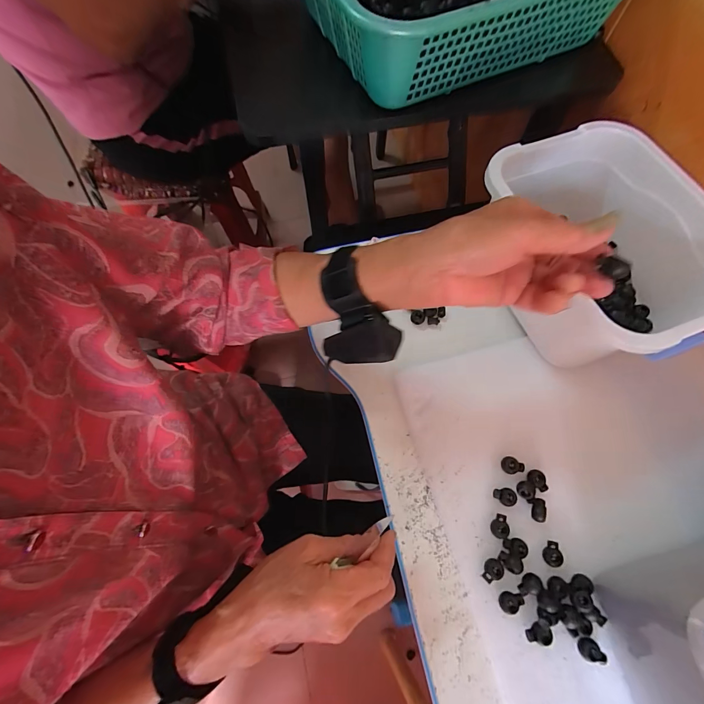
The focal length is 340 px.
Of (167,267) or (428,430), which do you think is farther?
(428,430)

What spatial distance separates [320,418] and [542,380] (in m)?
0.285

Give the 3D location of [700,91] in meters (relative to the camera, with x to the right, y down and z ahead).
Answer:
(0.395, -0.295, 0.382)

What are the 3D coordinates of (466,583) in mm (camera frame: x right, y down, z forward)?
(113, 229, 333)

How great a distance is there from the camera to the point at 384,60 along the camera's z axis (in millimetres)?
346

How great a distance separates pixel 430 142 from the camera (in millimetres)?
1072

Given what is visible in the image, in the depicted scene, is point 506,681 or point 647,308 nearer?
point 506,681

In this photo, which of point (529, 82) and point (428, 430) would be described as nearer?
point (428, 430)

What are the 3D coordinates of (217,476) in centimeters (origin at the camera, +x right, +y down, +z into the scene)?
(-15.2, 14.1, 38.0)

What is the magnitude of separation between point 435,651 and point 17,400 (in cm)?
39.2

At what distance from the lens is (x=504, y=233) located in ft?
0.729

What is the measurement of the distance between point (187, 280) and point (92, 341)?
8.9 cm

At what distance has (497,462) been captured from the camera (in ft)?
1.174

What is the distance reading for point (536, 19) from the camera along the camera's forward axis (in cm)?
36.2

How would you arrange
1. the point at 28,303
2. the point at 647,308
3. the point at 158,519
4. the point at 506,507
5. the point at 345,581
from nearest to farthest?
the point at 28,303
the point at 345,581
the point at 158,519
the point at 506,507
the point at 647,308

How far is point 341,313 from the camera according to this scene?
29.6 cm

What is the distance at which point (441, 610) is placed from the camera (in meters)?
0.329

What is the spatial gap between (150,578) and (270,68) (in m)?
0.681

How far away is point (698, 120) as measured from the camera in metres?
0.387

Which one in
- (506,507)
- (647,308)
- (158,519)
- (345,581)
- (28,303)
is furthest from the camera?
(647,308)

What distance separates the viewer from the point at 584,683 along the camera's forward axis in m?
0.301

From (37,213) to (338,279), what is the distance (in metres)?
0.192

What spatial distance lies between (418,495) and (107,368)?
311 millimetres
